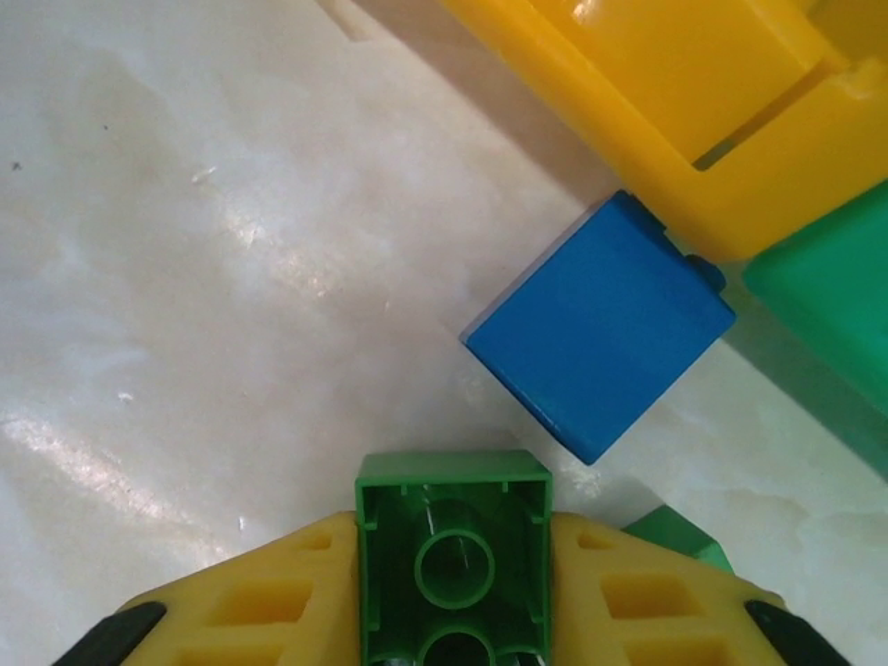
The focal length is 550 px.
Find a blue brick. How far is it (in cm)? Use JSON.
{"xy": [600, 326], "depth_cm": 9.5}
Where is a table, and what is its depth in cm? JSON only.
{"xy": [208, 278], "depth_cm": 10.4}
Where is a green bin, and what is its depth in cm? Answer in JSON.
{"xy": [833, 292], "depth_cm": 7.5}
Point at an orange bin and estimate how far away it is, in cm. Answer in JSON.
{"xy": [652, 83], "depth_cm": 7.2}
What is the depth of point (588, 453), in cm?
9.6
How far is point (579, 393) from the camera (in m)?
0.095
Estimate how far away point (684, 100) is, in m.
0.072
